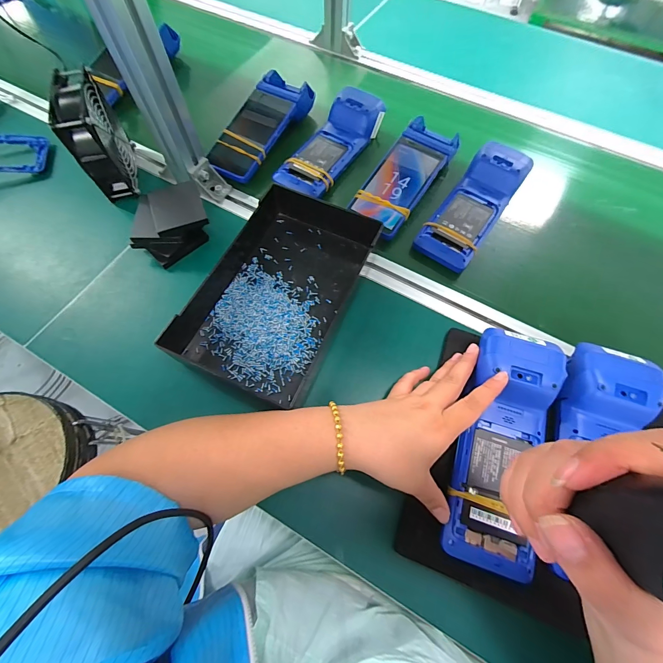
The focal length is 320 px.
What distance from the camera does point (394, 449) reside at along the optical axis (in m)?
0.277

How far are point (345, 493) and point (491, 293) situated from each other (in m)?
1.490

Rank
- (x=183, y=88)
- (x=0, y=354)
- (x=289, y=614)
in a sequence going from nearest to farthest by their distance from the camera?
(x=289, y=614), (x=183, y=88), (x=0, y=354)

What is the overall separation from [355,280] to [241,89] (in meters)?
0.495

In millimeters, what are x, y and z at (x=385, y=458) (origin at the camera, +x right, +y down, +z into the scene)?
(46, 109, 274)

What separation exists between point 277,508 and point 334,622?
0.098 meters

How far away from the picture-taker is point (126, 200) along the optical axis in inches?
19.41

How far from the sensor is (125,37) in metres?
0.315

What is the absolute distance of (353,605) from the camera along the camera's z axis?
277 millimetres

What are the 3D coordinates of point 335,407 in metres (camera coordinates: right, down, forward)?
(0.004, 0.070, 0.293)

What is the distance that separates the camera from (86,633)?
0.182 m

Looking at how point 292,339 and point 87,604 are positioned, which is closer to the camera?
point 87,604

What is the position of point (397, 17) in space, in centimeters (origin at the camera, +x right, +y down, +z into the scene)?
(14.0, -66.4, 67.3)

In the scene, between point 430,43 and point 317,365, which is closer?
point 317,365

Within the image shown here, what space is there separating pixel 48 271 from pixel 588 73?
107.3cm

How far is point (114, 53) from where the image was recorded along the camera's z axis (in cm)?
33.7

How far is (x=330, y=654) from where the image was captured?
0.232 meters

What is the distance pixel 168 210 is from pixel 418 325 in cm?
36.4

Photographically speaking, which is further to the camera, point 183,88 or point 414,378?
point 183,88

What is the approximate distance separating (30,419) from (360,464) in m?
0.643

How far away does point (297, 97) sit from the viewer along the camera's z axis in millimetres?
517

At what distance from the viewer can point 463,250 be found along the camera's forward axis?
432mm

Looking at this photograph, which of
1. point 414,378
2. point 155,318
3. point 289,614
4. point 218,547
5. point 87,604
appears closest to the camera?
point 87,604
